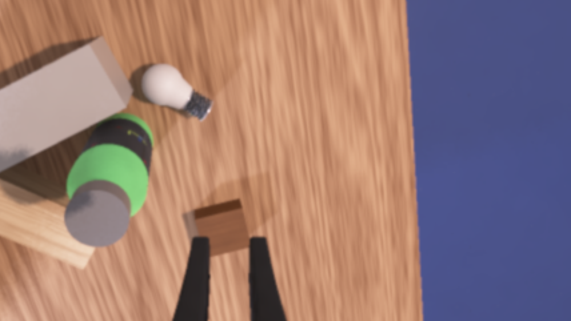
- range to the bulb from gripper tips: 191 mm
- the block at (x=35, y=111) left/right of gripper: Left
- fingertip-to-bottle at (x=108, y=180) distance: 121 mm
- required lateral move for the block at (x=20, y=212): Left
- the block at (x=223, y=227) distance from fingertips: 221 mm
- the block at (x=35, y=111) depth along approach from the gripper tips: 151 mm
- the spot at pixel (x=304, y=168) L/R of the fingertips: Right
